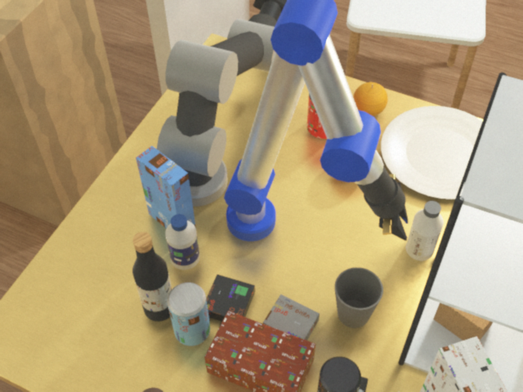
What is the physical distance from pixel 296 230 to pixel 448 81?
1.57m

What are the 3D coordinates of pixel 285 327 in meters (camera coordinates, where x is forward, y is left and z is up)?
(1.276, -0.043, -0.236)

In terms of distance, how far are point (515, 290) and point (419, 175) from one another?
0.48 metres

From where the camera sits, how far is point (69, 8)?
1.91 m

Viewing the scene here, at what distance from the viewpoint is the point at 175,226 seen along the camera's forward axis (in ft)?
4.24

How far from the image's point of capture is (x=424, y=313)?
131.3cm

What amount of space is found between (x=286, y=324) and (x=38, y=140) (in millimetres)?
1056

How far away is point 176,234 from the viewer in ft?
4.29

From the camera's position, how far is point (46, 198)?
7.346 ft

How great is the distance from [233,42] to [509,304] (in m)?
0.75

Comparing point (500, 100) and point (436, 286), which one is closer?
point (500, 100)

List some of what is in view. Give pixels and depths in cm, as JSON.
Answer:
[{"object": "cup", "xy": [357, 295], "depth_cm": 132.4}, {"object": "plate", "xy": [431, 149], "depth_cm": 155.9}]

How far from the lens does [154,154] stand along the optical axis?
4.337ft

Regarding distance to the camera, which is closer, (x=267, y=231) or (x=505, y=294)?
(x=505, y=294)

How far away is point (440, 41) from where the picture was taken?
2.25 m

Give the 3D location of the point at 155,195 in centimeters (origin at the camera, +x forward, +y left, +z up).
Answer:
(136.7, 20.4, 0.1)

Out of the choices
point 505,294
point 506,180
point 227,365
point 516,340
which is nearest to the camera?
point 506,180

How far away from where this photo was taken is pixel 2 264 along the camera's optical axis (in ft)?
7.48
